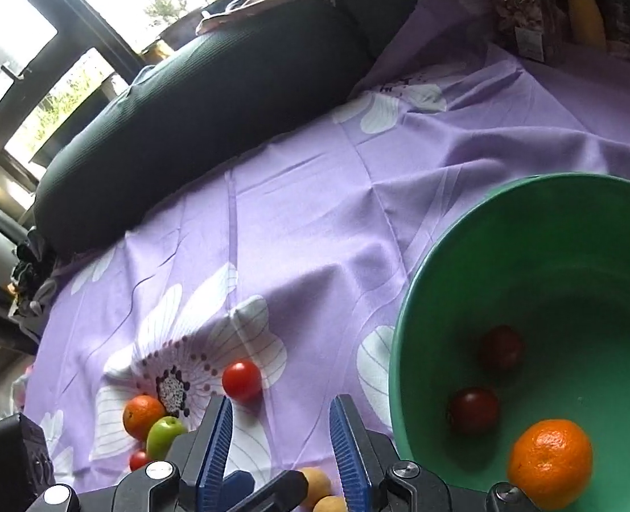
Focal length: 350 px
**I'm wondering how far the dark cushion at <190, 112> is from the spot at <408, 339>. (Unit: centimeters) Digits only.**
52.3

**Say the depth of the spot at <436, 156>. (Unit: centimeters) Digits only.**
31.8

**Work out how far the spot at <346, 254> is from the camera's viewpoint. (Unit: centimeters) Digits only.**
27.3

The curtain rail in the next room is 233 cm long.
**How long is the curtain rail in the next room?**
233 cm

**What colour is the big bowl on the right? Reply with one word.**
Green

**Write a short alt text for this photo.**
A robot gripper hovers over a purple flowered cloth with small round fruits beside a large bowl.

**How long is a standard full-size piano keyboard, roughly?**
About 1.2 metres

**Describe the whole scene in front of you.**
Your gripper is above a purple cloth printed with large white flowers, where several small round fruits in red, orange and green are lying. A large green bowl on the right holds an orange fruit and two dark red ones. A long dark padded object lies along the far side, with windows behind it.

